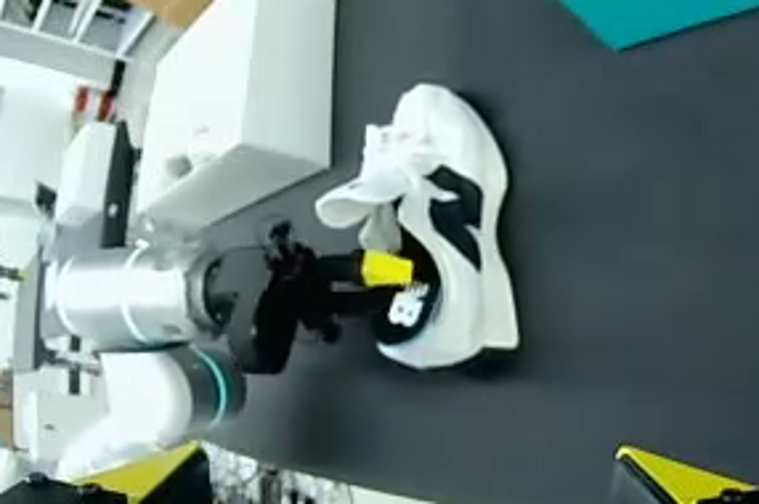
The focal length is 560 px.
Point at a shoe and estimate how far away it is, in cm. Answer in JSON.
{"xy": [425, 197], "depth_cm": 46.7}
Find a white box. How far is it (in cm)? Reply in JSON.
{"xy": [218, 165], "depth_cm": 70.3}
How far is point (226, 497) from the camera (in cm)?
208.8
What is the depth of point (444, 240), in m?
0.464
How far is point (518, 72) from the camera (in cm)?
54.2
